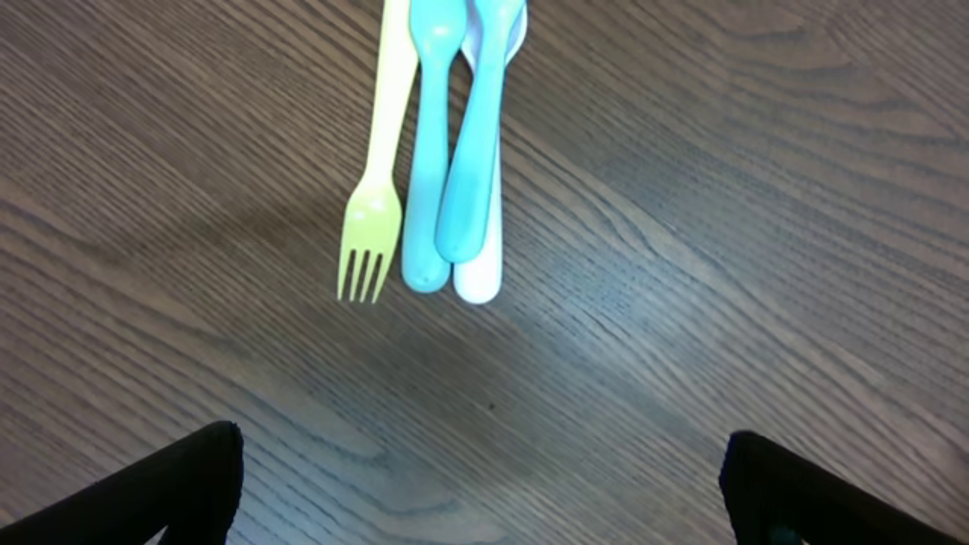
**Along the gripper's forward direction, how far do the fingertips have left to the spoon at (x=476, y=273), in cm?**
Moving straight along its axis, the tool tip reaches the level of the spoon at (x=476, y=273) after 12.9 cm.

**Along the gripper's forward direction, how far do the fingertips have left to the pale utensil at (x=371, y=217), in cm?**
Moving straight along its axis, the tool tip reaches the level of the pale utensil at (x=371, y=217) after 14.0 cm.

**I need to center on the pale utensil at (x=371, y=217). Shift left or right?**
In the photo, the pale utensil at (x=371, y=217) is found to the left of the gripper.

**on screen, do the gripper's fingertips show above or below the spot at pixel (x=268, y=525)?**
In the picture, the gripper's fingertips are above the spot at pixel (x=268, y=525).

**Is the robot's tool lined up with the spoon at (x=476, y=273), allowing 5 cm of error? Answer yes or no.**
yes

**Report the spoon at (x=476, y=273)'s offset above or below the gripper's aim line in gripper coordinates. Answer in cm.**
The up/down move of the end effector in its own frame that lines it up with the spoon at (x=476, y=273) is 2.5 cm down.

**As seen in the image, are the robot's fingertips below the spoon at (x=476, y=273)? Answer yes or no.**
Yes.

